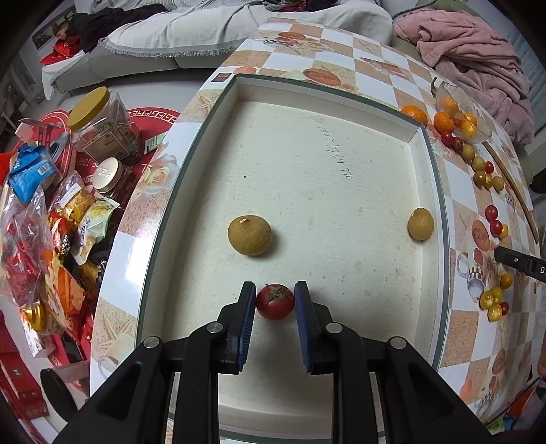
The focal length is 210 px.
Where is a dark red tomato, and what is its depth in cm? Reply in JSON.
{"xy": [275, 301], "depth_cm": 11.3}
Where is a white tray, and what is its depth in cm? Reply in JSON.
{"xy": [260, 156], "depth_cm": 17.1}
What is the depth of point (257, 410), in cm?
11.4
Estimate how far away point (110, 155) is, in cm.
31.4
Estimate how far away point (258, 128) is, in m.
0.181
